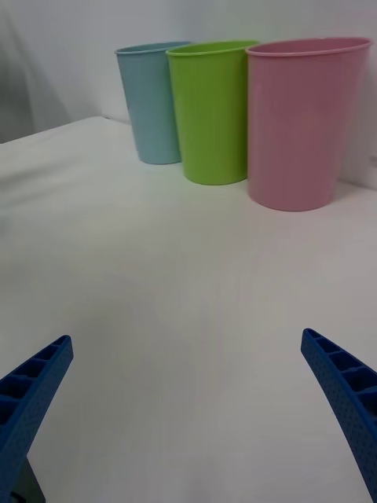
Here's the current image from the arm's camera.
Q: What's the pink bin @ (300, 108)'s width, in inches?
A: 5.5in.
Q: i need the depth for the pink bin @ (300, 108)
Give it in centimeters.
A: 40.0cm.
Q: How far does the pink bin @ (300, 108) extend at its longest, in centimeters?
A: 26.4cm.
